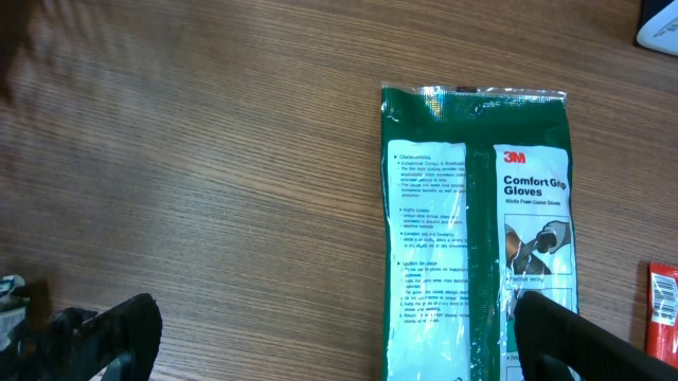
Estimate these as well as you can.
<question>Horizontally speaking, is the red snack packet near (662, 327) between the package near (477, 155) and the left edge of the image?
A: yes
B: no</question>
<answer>B</answer>
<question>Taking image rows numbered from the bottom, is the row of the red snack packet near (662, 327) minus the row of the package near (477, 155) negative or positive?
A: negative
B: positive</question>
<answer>A</answer>
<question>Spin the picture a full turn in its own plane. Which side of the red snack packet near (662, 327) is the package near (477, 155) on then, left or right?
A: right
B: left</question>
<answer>B</answer>
